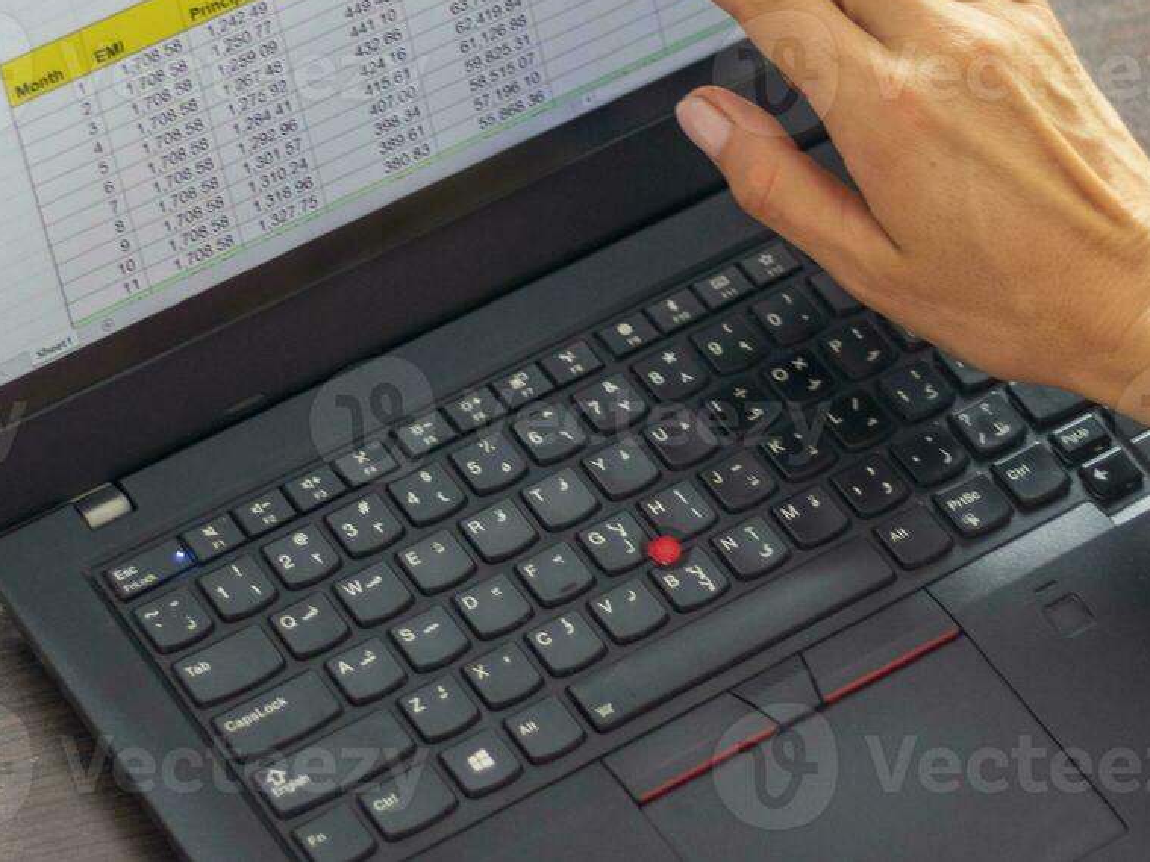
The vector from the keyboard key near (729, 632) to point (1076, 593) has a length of 94 mm.
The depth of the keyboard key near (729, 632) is 887 mm.
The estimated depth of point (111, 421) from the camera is 922 mm.
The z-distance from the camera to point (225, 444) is 931 mm.
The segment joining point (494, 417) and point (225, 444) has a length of 74 mm.
